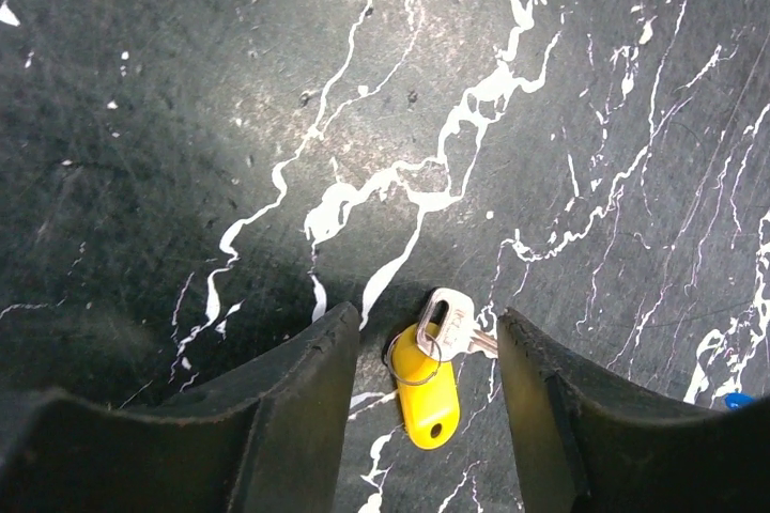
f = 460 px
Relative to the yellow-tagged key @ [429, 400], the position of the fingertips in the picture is higher.
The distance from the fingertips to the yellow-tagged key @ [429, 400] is 3.5 centimeters.
